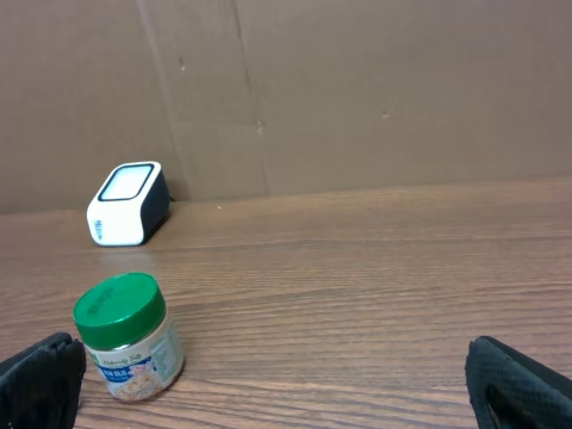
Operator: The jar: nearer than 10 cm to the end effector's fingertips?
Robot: no
